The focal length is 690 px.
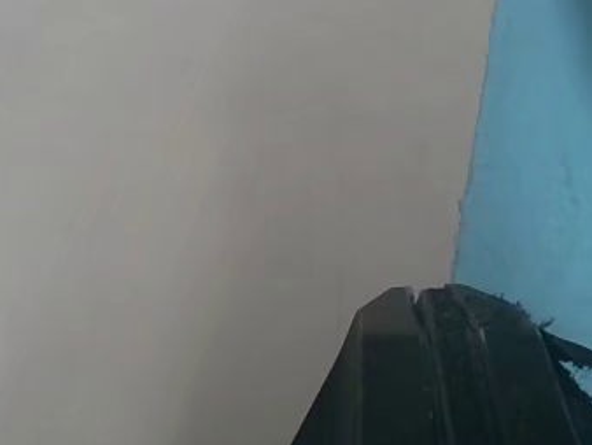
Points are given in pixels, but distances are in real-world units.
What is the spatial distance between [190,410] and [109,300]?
26mm

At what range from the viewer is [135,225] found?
127 mm

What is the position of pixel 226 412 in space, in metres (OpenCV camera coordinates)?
(-0.010, 0.028, 0.103)

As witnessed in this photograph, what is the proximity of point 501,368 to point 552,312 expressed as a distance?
1.34 inches

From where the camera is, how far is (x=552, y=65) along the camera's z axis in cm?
11.6

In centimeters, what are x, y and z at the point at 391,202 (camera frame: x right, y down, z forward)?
(1.6, -0.3, 11.4)

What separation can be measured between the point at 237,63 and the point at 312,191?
1.48 inches

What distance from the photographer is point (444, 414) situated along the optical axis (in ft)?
0.199

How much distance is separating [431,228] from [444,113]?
0.078 feet

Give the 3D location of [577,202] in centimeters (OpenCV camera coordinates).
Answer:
(4.3, -0.3, 10.1)

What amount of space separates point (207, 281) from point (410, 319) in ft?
0.168

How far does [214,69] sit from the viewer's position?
0.144 m

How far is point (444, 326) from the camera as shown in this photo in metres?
0.070

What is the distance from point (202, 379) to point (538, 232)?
0.185ft

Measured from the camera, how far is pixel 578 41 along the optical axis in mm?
116

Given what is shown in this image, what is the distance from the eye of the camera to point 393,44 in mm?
133

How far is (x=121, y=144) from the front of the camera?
138 millimetres

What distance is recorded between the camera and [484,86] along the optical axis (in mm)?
121
